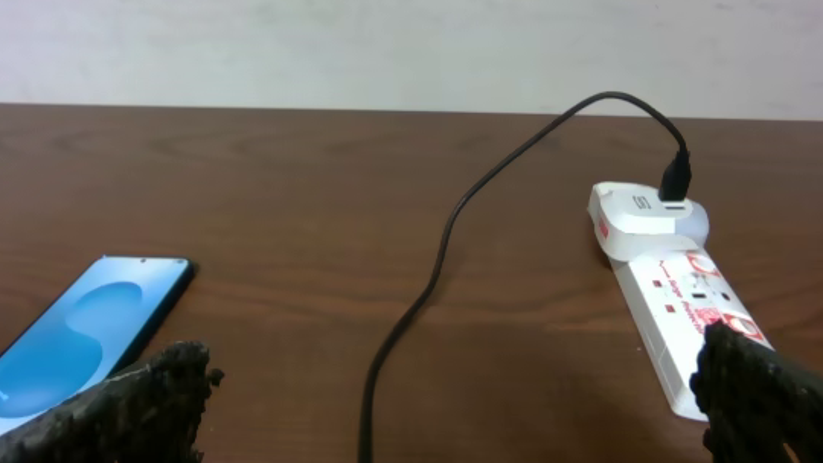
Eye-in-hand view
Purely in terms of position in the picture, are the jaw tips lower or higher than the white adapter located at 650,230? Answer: lower
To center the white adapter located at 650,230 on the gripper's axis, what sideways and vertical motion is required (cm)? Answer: 13.8 cm right, then 7.9 cm down
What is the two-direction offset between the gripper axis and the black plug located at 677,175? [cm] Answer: 15.9 cm right, then 4.9 cm down
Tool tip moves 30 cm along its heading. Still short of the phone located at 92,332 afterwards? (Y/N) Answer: N
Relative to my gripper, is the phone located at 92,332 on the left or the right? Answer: left
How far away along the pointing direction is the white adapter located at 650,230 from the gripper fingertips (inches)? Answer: approximately 8.5 in
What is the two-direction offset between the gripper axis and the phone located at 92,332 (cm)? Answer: 21.1 cm left, then 12.5 cm down
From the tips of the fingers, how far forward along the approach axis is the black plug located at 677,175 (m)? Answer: approximately 0.237 m
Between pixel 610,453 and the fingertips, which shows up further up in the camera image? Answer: the fingertips
